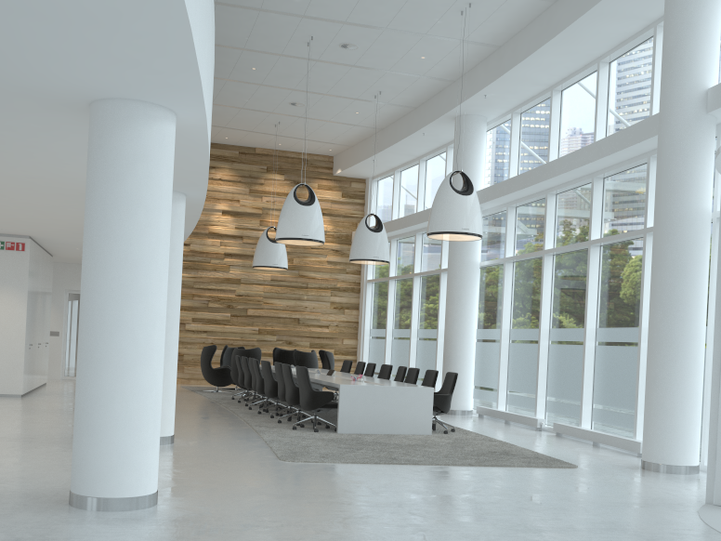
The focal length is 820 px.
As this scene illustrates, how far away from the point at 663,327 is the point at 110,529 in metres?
6.97

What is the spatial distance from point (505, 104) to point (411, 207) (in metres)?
5.81

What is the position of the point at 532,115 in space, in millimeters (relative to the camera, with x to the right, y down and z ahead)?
(3310, -2952, 16152)

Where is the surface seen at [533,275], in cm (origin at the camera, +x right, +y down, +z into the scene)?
(325, 10, 1552)

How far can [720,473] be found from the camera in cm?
758

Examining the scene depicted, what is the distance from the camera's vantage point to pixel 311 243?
14655 mm

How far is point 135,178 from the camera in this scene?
20.6 ft

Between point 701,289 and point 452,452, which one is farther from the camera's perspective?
point 452,452

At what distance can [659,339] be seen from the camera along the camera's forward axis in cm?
987

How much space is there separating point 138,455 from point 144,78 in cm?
276

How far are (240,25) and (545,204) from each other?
6182 mm

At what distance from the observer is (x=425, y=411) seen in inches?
490

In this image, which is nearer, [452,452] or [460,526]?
[460,526]

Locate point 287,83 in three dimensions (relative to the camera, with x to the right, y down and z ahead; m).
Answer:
(-1.52, -3.88, 17.58)

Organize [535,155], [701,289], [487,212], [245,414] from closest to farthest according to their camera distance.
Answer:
1. [701,289]
2. [245,414]
3. [535,155]
4. [487,212]

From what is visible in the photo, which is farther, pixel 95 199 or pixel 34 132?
pixel 34 132

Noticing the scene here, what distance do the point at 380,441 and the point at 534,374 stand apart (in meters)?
4.83

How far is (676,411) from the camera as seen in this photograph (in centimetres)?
966

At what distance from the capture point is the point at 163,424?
9909 mm

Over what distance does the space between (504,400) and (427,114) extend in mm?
6400

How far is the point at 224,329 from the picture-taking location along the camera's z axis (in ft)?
75.0

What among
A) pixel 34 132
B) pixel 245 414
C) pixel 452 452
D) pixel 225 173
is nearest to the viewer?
pixel 34 132

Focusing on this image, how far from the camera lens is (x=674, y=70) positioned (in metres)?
10.1
